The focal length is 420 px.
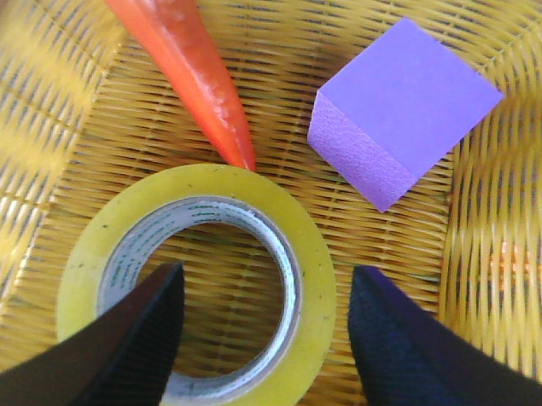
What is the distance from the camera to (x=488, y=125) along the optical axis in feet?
0.766

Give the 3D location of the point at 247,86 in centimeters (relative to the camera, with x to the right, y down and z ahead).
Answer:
(-1.4, -7.0, 25.2)

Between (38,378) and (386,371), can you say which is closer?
(38,378)

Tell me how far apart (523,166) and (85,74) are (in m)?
0.237

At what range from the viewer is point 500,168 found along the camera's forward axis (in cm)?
21.9

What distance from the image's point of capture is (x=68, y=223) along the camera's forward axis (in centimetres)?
22.7

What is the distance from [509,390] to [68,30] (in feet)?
0.811

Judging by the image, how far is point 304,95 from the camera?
0.254 meters

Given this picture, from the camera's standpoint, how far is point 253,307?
223 millimetres

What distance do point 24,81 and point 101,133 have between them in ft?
0.153

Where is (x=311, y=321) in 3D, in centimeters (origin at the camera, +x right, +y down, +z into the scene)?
(1.7, 4.9, 17.5)

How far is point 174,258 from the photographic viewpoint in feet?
0.744

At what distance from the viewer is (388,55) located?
196 millimetres

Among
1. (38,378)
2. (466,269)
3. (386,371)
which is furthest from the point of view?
(466,269)

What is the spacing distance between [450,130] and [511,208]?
0.057m

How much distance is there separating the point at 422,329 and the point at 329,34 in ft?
0.680

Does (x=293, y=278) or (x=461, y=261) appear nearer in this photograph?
(x=293, y=278)

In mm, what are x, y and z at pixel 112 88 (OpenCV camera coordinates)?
(-93, -68, 247)

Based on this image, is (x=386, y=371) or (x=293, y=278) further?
(x=293, y=278)

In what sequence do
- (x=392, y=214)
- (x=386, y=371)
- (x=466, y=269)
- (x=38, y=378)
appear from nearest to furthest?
(x=38, y=378) < (x=386, y=371) < (x=466, y=269) < (x=392, y=214)

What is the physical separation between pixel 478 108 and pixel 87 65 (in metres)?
0.206

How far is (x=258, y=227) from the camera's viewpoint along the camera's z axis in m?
0.190

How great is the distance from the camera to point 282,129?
24.8cm
